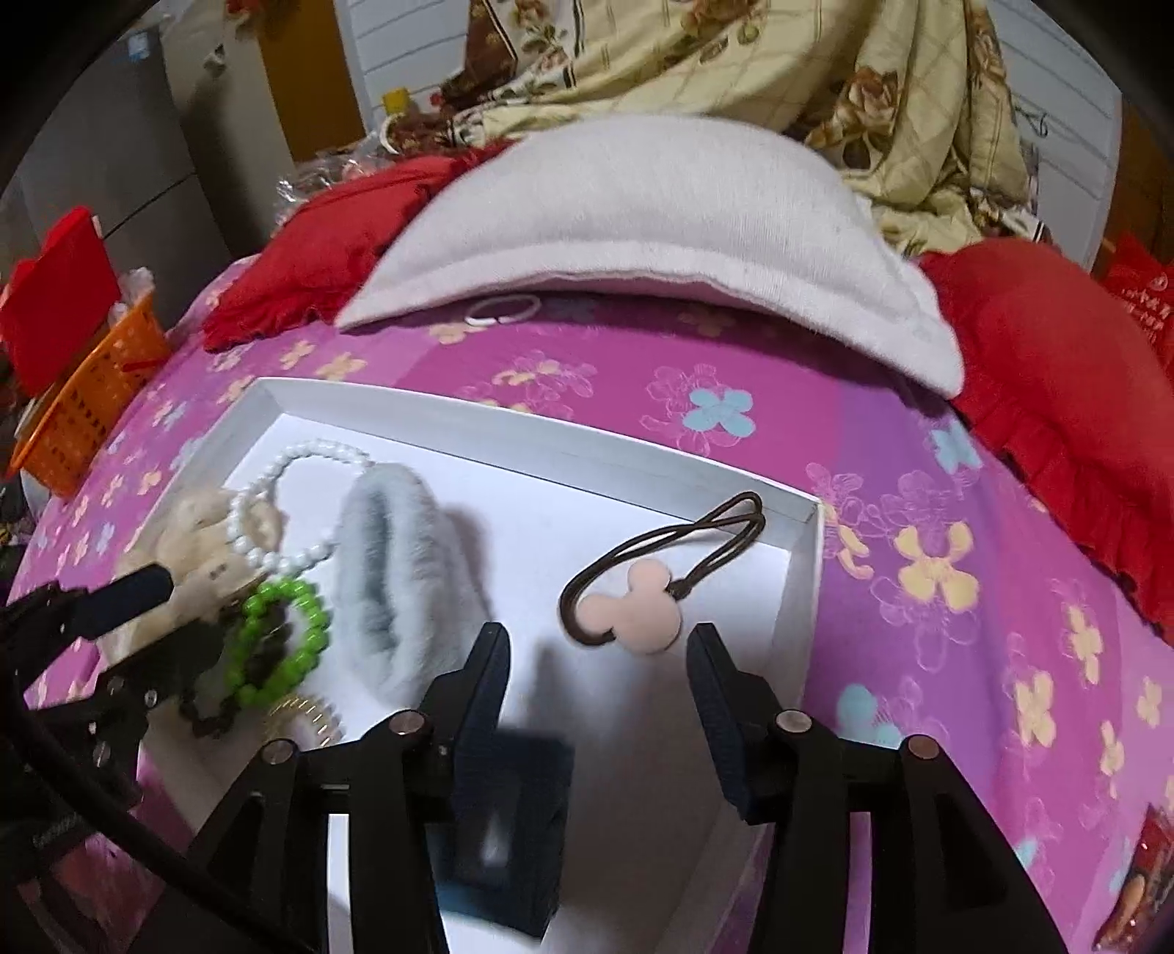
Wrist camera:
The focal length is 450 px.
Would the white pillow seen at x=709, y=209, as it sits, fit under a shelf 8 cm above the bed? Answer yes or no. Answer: no
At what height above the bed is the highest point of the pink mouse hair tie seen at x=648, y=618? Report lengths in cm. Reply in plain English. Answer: Measured up from the bed, the highest point of the pink mouse hair tie seen at x=648, y=618 is at 2.0 cm.
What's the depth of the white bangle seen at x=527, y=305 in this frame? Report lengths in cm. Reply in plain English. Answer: The camera is separated from the white bangle seen at x=527, y=305 by 28.8 cm.
